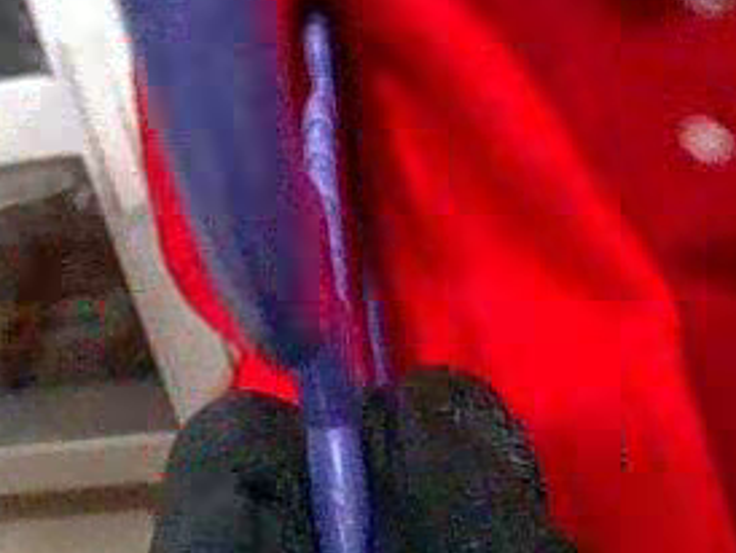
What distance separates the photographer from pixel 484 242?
0.421ft

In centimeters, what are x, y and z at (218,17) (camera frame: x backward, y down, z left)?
(-5.5, -1.3, 0.8)

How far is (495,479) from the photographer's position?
75 mm

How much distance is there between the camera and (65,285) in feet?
3.225

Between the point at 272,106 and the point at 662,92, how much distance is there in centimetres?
23.5

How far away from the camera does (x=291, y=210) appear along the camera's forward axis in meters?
0.061

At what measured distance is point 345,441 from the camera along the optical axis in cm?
7.9

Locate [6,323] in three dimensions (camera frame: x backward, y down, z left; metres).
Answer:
(-1.031, 0.045, 0.350)

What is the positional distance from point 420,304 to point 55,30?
725 mm

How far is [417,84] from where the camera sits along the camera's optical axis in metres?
0.119

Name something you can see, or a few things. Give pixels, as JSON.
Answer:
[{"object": "purple hanger", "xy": [200, 20]}]

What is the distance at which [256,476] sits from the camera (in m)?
0.079

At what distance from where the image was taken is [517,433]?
8.4cm
